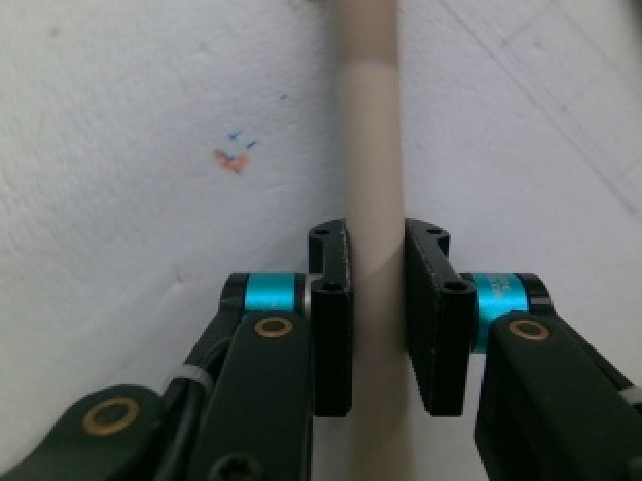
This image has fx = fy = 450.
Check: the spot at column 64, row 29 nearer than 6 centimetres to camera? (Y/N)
N
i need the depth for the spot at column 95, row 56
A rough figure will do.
around 11 centimetres
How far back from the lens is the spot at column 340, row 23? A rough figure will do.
around 11 centimetres
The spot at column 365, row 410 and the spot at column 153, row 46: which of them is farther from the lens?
the spot at column 153, row 46
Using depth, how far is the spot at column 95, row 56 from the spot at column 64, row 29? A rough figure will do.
around 1 centimetre
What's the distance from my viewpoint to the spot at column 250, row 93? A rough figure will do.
around 12 centimetres
